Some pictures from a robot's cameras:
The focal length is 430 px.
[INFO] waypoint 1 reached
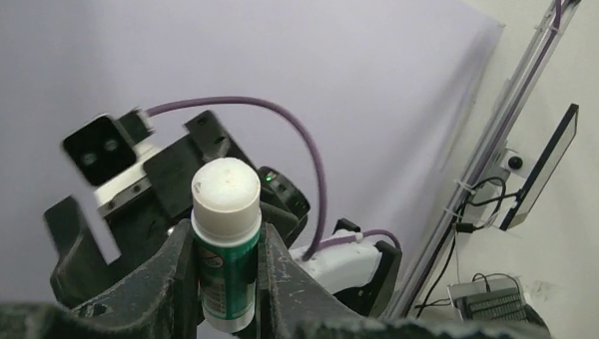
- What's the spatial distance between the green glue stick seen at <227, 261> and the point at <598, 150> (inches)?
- 47.9 inches.
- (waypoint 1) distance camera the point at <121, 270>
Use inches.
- 9.5 inches.
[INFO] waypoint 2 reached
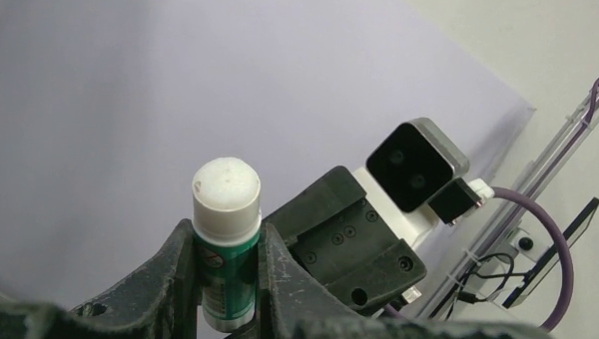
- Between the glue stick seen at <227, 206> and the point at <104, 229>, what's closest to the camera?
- The glue stick seen at <227, 206>.
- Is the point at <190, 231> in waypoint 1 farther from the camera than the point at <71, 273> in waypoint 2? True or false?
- False.
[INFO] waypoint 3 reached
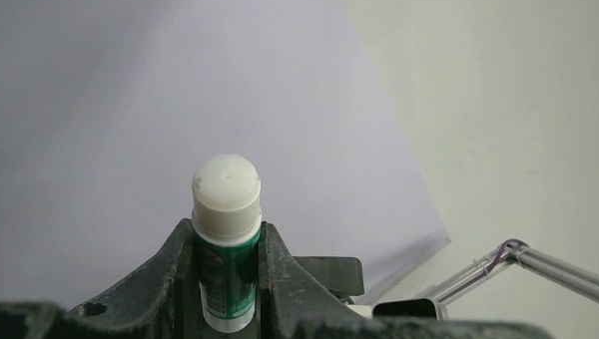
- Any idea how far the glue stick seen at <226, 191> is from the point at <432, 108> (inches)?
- 36.8 inches.
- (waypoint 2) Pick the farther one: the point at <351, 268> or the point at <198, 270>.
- The point at <351, 268>.
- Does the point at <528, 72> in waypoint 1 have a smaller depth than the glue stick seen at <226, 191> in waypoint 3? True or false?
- False.
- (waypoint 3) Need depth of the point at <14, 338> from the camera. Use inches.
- 1.2 inches.
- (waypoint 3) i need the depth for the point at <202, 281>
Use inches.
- 4.0 inches.
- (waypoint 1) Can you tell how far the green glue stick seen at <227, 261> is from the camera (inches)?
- 4.6 inches.
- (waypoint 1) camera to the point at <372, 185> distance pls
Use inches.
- 35.5 inches.
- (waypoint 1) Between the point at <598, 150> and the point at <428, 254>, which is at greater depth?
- The point at <598, 150>.
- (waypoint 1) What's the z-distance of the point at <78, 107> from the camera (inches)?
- 29.5 inches.
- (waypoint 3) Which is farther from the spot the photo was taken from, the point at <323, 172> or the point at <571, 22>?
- The point at <571, 22>.
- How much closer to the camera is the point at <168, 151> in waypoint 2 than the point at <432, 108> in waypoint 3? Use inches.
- 7.5 inches.
